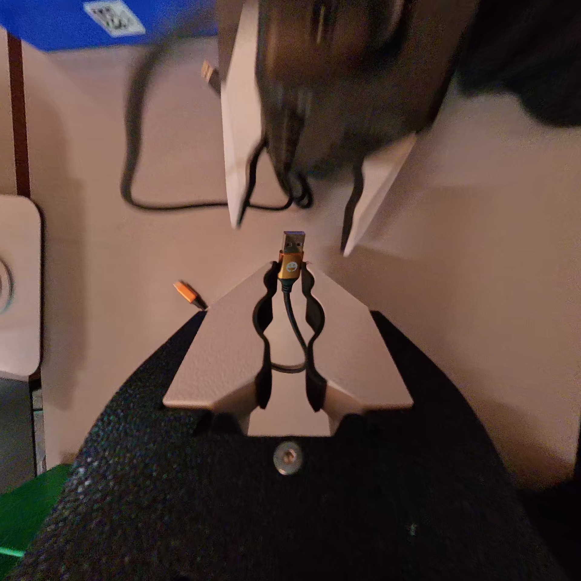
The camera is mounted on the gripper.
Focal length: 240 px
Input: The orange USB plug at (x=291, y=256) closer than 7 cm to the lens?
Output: no
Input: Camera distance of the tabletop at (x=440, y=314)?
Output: ~22.2 cm
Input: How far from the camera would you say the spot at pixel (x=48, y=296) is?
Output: ~30.5 cm
